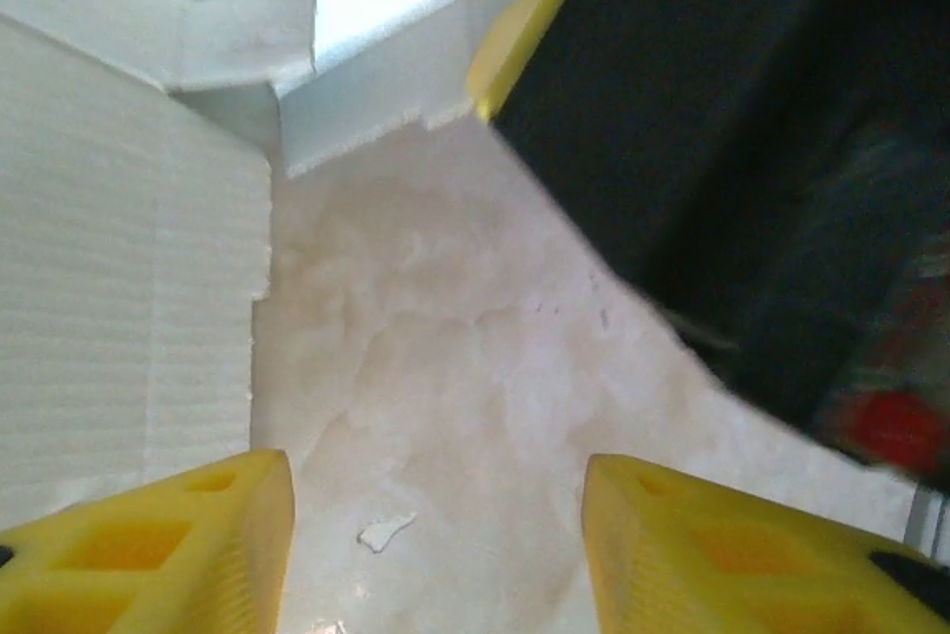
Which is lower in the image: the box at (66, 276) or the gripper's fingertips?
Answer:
the gripper's fingertips
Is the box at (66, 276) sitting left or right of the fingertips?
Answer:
left
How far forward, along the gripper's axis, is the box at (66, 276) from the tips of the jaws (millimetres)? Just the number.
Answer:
43
